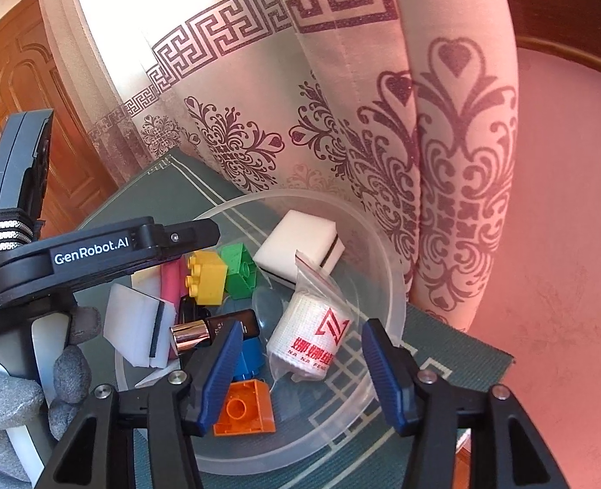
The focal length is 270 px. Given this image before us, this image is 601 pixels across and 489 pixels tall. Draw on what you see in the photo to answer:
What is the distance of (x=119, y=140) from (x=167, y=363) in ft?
2.71

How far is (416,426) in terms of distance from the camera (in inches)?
2.28

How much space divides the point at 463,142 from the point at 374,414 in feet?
0.44

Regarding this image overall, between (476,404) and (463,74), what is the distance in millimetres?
107

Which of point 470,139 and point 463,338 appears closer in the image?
point 470,139

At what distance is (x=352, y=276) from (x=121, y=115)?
84.2 centimetres

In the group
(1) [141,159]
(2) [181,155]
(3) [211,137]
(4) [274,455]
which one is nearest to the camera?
(4) [274,455]

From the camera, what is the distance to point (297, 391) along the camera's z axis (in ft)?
0.48

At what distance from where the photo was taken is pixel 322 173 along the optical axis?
25.0 centimetres

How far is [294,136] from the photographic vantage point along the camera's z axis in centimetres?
22.8

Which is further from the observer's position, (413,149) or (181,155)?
(181,155)

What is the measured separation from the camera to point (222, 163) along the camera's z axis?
0.29m

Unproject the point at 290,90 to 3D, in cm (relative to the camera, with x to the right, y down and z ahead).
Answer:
(-0.9, -12.6, 19.3)

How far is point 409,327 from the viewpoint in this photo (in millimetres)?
154

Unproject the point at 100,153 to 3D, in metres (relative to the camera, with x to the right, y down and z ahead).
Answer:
(-0.733, -0.343, 0.739)

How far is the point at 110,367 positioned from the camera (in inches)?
7.78

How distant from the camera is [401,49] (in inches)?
2.78

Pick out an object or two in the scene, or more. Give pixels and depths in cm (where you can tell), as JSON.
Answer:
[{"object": "metal-capped vial", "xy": [191, 335], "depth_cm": 14.7}, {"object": "blue brick", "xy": [250, 355], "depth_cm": 15.0}, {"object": "white foam block", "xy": [300, 246]}, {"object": "bagged white roll", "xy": [311, 333], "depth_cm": 13.2}, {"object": "orange brick", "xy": [246, 412], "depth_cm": 12.6}]
